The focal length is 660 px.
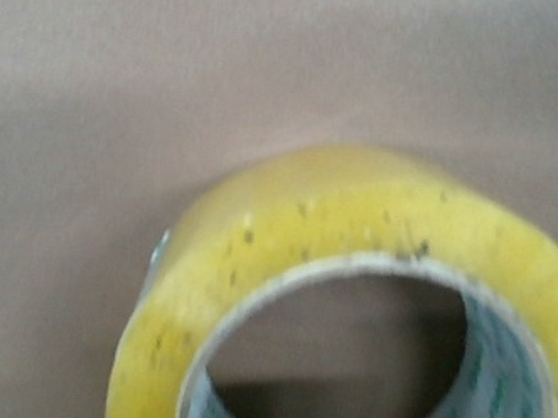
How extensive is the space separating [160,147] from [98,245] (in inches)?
1.23

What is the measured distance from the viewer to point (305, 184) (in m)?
0.127

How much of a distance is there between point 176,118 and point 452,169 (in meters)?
0.072

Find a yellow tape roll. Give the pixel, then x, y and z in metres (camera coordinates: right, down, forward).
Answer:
(152, 395), at (-0.025, 0.036, 0.125)

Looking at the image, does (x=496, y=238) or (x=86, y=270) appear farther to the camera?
(x=86, y=270)

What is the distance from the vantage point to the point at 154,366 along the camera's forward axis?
124 millimetres

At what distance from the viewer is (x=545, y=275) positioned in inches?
4.79

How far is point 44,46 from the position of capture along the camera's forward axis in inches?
6.21

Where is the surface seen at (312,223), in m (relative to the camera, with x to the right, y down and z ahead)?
(0.006, 0.003, 0.118)

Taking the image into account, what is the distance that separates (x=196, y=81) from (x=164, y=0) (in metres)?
0.020

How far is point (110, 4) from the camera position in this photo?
0.156 metres

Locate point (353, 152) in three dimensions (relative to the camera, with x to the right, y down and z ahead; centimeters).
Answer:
(1.8, -1.3, 15.9)

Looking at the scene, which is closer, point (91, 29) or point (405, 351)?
point (91, 29)

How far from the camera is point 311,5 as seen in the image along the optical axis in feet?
0.523

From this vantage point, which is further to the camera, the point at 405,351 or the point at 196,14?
the point at 405,351

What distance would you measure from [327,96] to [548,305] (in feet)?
0.237

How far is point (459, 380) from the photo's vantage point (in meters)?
0.181

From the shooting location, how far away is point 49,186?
0.545 ft
